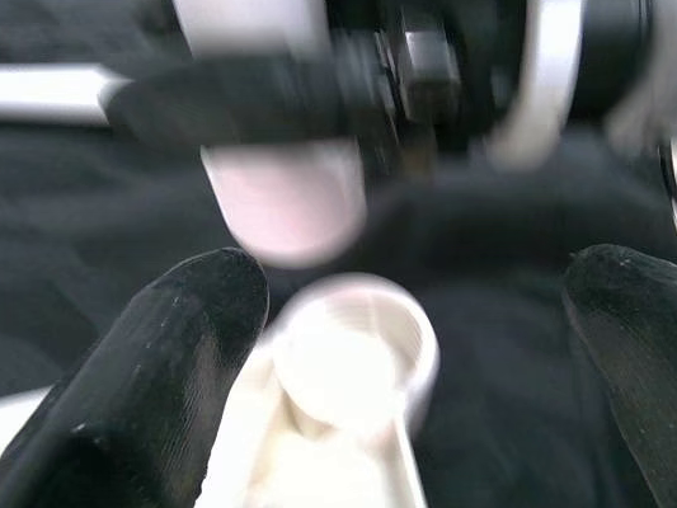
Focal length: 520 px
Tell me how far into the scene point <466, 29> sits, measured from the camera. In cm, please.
Around 10.5 centimeters

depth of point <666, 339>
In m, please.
Around 0.068 meters

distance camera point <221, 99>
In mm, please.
Around 108 millimeters

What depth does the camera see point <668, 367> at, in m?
Around 0.067 meters

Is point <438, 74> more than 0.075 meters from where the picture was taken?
Yes

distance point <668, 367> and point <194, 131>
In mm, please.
Around 96 millimeters

